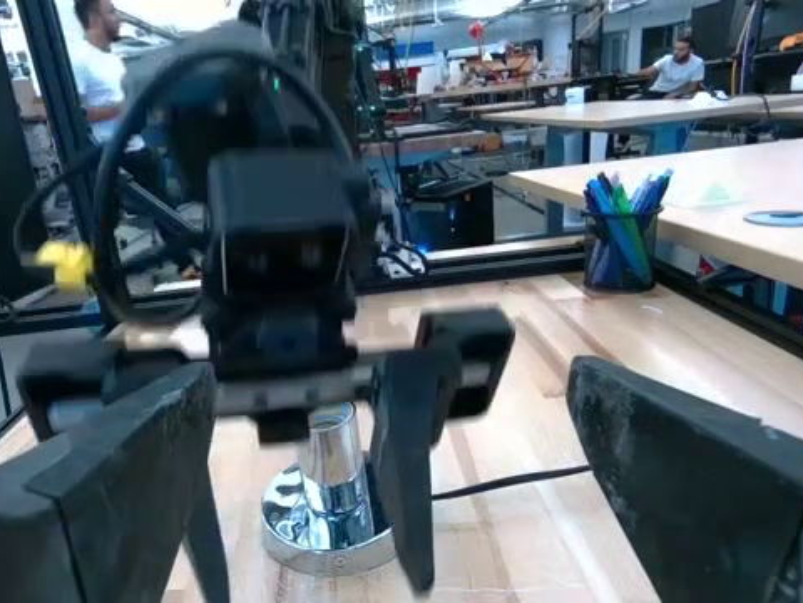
Operator: How much further along its pointing direction must the tool tip go to reach the level of the point near (333,491), in mm? Just the number.
Robot: 169
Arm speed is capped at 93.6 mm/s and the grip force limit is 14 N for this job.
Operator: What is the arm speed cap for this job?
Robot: 93.6 mm/s
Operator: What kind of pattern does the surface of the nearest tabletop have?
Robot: Light wood grain
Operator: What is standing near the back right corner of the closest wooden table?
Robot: It is a dark mesh cup full of pens.
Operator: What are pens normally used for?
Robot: They are used for writing or drawing.
